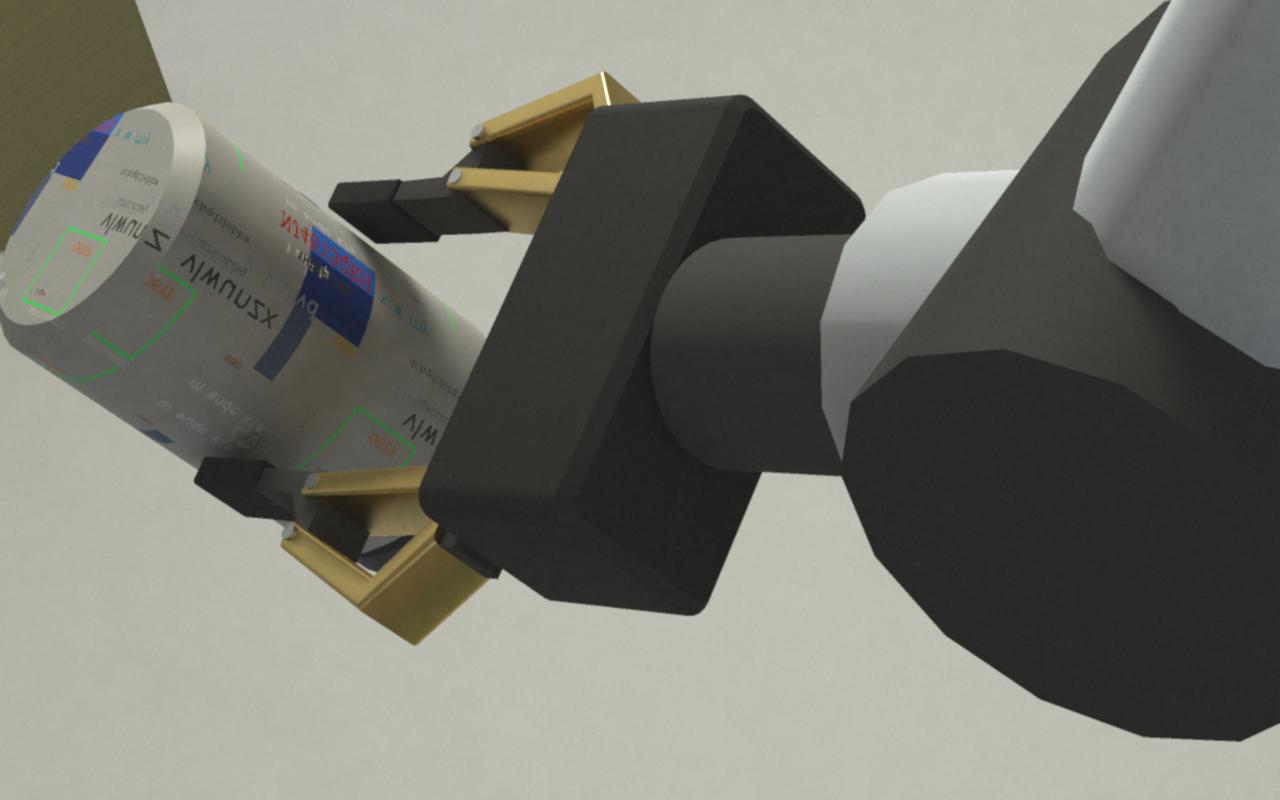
What's farther from the viewpoint: the spot at 612,283 or the spot at 794,119?
Answer:
spot at 794,119
How distant is the jar at 228,308 from the spot at 841,156, in metres? Round it. Just the number.
Answer:
2.0
which is nearer, the jar at 228,308 or the spot at 831,97
Answer:
jar at 228,308
distance from camera to the spot at 841,156, in metres? Round it. Just the number.
Answer:
2.8
